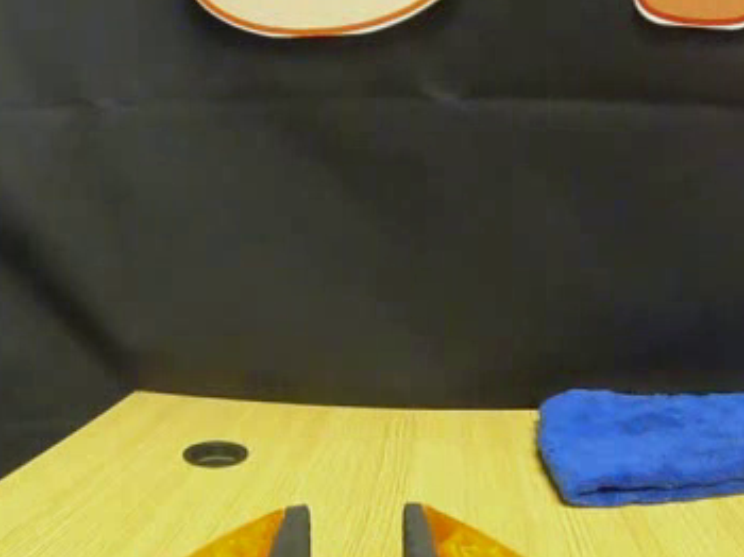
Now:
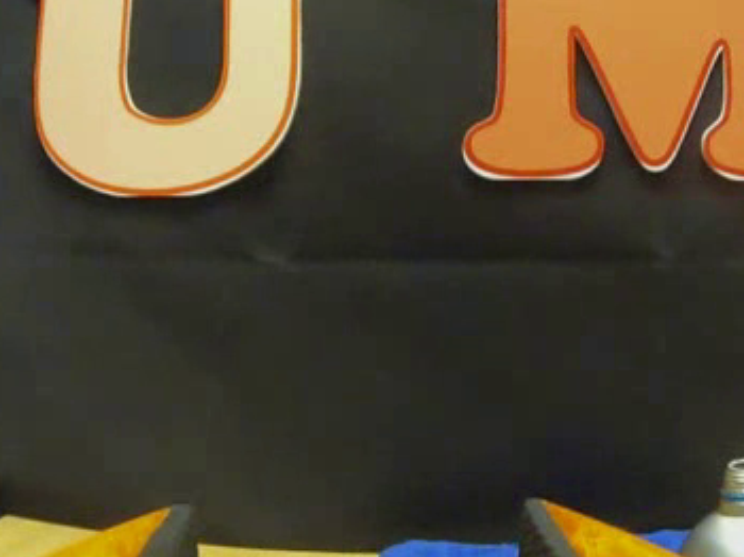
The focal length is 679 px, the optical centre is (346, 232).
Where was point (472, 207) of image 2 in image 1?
[640, 52]
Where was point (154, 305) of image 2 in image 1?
[319, 151]
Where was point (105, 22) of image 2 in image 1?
out of view
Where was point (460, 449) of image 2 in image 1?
[624, 296]
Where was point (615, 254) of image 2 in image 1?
out of view
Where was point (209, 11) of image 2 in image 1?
out of view
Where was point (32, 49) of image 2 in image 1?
out of view
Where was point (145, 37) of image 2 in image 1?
out of view
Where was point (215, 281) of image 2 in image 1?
[386, 125]
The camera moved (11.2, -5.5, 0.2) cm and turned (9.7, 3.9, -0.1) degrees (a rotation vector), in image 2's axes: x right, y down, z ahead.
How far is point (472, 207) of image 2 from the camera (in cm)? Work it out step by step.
In image 1: (640, 52)
Lens distortion: too large to triangulate
Depth ≈ 55.6 cm
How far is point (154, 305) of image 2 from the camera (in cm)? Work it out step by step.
In image 1: (319, 151)
Lens distortion: too large to triangulate
Depth ≈ 60.5 cm
